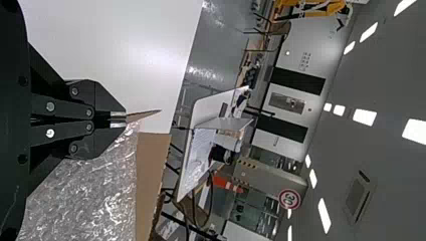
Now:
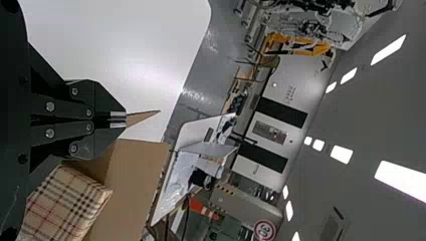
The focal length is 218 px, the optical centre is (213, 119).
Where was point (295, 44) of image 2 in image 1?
[307, 5]
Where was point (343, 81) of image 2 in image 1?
[362, 39]
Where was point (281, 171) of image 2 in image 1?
[302, 140]
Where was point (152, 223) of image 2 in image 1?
[178, 199]
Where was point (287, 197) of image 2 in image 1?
[310, 165]
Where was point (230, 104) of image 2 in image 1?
[243, 79]
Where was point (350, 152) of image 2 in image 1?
[373, 113]
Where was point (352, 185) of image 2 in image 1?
[377, 147]
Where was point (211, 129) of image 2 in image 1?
[225, 103]
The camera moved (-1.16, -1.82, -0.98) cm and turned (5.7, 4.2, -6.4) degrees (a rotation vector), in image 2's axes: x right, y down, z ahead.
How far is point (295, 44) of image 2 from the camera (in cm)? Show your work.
In image 1: (307, 5)
Lens distortion: small
With the camera's turn undone = (307, 5) rotated by (-5.7, -4.2, 6.4) degrees = (295, 43)
Parallax in y = 43 - 44 = -1 px, too small to triangulate
Depth by eye ~ 569.4 cm
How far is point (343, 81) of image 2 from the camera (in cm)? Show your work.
In image 1: (362, 39)
Lens distortion: small
With the camera's turn undone = (362, 39) rotated by (-5.7, -4.2, 6.4) degrees = (342, 81)
Parallax in x = 342 - 343 = -1 px, too small to triangulate
Depth by eye ~ 729.2 cm
